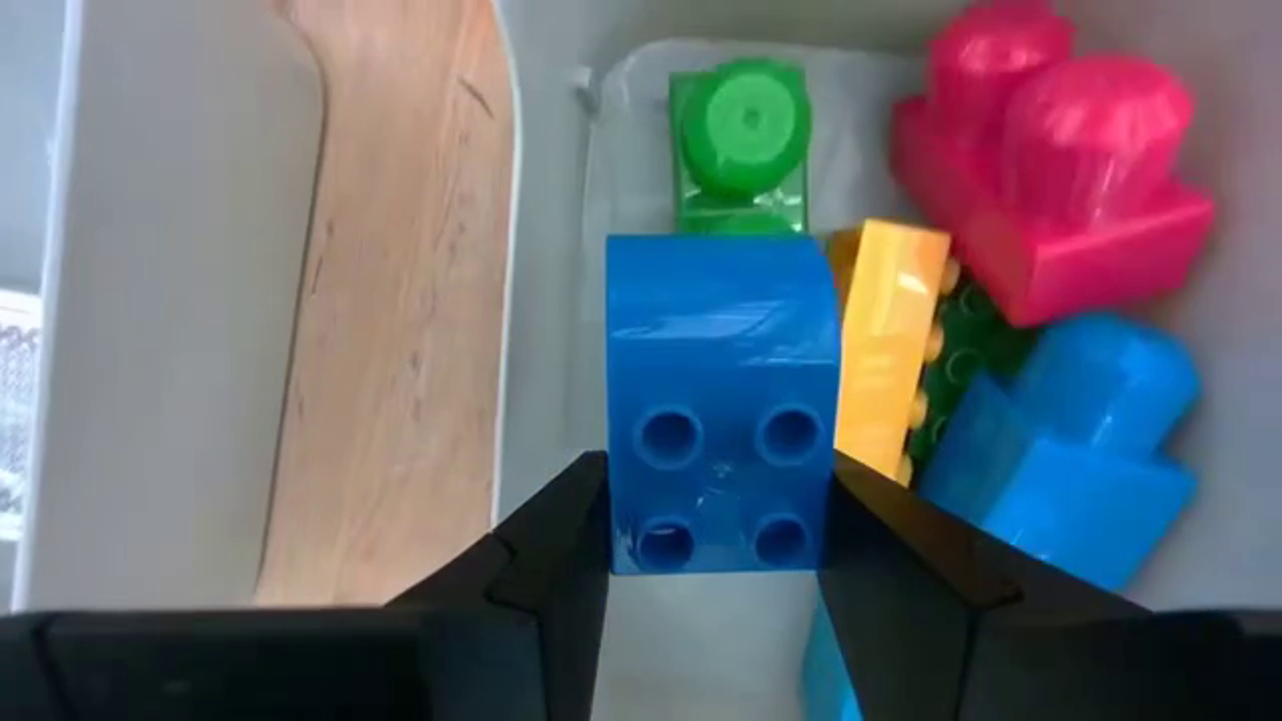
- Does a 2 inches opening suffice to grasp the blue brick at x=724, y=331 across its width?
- yes
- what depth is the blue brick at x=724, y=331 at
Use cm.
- about 8.8 centimeters
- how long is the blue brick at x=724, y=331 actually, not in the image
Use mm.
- about 49 millimeters
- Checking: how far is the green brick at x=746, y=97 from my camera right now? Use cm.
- about 12.9 centimeters
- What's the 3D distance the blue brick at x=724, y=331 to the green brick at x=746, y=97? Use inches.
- about 2.6 inches
